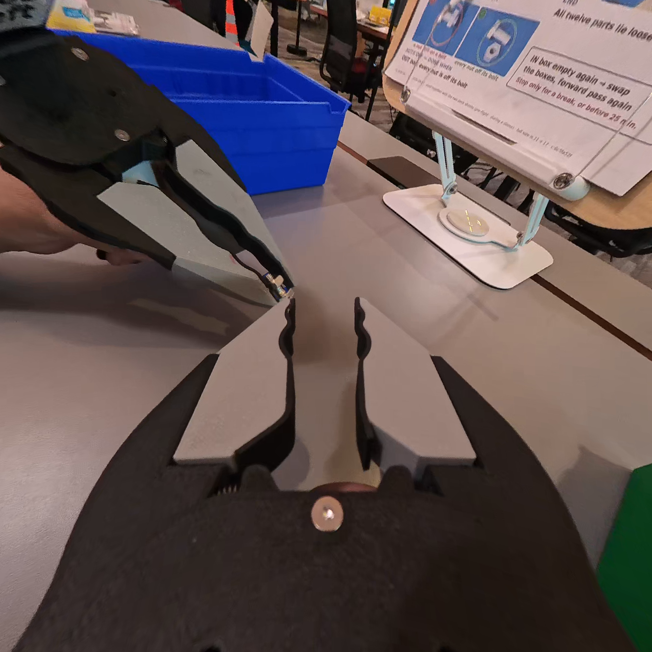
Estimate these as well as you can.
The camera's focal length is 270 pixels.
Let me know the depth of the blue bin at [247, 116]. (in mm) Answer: 275 mm
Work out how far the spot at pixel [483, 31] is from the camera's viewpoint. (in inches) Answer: 10.0 in
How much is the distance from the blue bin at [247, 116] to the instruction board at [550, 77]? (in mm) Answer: 269 mm
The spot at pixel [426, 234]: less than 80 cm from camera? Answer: Yep
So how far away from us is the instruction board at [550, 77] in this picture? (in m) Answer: 0.225 m
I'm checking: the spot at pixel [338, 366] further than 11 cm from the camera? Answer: Yep
